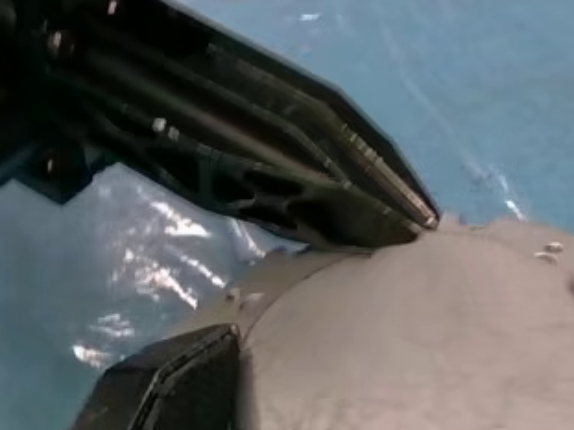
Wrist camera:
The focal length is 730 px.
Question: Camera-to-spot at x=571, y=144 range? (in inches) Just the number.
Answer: 7.7

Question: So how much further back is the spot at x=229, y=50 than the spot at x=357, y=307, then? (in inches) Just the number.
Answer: 1.1

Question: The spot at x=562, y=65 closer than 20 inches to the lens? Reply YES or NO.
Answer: YES

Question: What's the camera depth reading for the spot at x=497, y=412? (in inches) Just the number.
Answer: 3.4

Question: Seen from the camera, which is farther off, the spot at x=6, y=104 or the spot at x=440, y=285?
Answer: spot at x=6, y=104

